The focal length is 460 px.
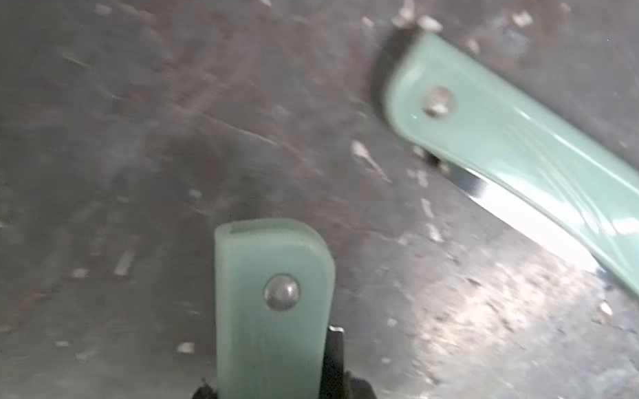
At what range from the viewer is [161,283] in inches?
4.65

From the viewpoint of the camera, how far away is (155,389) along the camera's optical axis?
4.86 inches

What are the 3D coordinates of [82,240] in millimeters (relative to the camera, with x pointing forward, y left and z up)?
(116, 62, -10)

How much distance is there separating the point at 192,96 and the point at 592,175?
0.303 ft

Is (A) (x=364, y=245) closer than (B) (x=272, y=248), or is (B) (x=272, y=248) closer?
(B) (x=272, y=248)

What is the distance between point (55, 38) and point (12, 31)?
0.037 feet

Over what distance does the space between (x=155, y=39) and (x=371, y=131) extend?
0.056 m

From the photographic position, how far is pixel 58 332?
0.121m

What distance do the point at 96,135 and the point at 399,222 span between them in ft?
0.256

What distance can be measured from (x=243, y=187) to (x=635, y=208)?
8.7 centimetres

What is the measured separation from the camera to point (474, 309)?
119 mm

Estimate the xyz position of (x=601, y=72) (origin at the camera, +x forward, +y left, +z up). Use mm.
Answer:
(110, -64, 28)

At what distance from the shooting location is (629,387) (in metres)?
0.124

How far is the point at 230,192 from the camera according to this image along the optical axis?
11.4 centimetres

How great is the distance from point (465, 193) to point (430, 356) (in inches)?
1.54

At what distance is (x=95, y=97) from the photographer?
4.30 inches

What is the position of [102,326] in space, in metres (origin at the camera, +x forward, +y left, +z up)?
(0.120, 0.058, -0.031)

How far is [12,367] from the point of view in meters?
0.122

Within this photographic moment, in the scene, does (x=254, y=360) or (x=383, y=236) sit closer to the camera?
(x=254, y=360)

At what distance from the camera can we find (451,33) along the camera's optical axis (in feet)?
0.353

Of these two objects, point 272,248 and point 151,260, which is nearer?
point 272,248
